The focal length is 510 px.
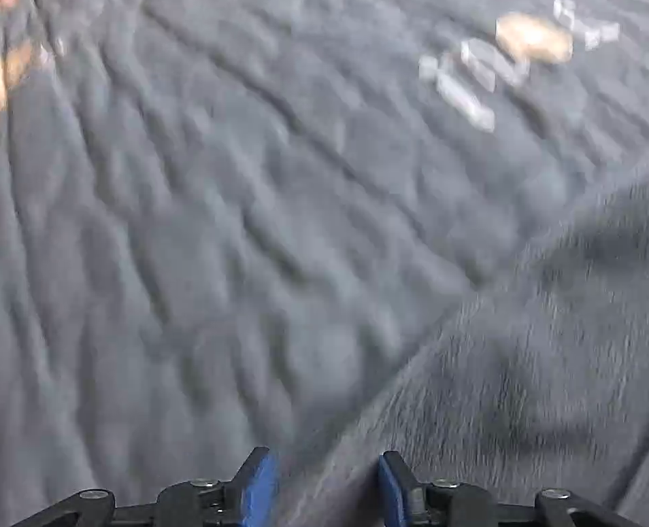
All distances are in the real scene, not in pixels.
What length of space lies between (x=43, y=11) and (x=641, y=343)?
74.8 centimetres

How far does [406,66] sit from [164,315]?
22.3 cm

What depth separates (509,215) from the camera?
0.237 meters

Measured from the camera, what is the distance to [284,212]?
0.256 m

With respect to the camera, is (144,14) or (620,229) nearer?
(620,229)

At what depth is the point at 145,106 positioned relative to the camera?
1.123 feet

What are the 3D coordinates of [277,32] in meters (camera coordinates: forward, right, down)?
(0.380, -0.037, -0.187)

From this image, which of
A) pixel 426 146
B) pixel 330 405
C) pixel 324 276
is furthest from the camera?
pixel 426 146

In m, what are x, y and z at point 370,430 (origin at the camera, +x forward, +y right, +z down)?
(0.157, 0.015, 0.053)

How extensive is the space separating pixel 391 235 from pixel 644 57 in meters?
0.272

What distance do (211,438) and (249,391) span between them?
0.025 meters

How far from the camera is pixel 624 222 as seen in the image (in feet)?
0.634

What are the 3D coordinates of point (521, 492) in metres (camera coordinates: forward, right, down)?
(0.139, 0.062, 0.070)

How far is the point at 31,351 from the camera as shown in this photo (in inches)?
8.97

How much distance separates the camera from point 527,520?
0.276ft

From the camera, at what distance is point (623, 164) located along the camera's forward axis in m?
0.248

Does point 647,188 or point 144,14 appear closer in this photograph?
point 647,188

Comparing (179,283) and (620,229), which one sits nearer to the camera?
(620,229)

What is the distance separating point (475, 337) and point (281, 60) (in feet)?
0.852

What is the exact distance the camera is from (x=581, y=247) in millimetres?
191

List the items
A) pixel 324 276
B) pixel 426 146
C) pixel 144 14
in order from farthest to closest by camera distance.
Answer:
pixel 144 14 → pixel 426 146 → pixel 324 276

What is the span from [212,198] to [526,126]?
182 mm

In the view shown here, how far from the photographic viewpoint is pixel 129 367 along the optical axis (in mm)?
214
